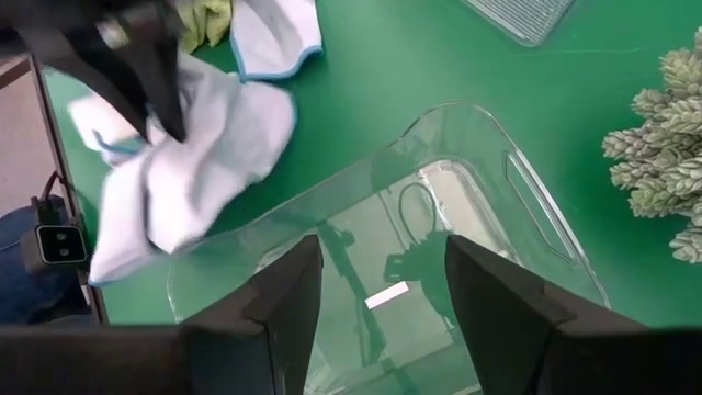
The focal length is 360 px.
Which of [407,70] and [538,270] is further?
[407,70]

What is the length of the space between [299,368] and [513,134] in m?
0.299

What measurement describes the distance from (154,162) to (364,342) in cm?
22.6

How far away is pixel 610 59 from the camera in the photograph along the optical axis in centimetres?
30.6

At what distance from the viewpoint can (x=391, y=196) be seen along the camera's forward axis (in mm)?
335

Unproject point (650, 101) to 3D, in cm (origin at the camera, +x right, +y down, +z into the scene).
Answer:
(18.8, -6.1, 22.2)

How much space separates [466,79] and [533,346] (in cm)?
31.3

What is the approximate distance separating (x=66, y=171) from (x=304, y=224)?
331mm

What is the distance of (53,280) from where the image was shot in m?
0.631

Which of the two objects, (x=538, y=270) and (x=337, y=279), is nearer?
(x=538, y=270)

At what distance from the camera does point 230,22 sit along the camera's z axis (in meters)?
0.386

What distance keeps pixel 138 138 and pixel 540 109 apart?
322 millimetres

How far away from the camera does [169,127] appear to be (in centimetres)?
22.4

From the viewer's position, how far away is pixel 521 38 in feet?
1.058

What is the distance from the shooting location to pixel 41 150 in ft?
1.502

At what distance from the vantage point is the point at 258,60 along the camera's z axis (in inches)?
14.58

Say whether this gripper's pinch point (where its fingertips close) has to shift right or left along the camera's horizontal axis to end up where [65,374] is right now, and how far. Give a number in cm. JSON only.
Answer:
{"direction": "left", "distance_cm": 3.9}

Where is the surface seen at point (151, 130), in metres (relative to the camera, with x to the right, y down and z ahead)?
(-0.129, -0.044, 0.228)

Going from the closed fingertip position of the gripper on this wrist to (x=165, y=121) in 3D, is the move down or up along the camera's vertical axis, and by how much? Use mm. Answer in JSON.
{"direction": "up", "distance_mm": 67}

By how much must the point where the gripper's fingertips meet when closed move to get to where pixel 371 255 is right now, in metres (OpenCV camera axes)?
(0.008, 0.034, 0.222)

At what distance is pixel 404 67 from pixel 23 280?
0.716 m

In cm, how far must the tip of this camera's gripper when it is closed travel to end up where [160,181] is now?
18.7

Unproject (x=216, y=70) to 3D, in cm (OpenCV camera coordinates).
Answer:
(-9.7, -9.2, 25.6)

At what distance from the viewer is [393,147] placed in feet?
1.115

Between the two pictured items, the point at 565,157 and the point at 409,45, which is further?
the point at 409,45
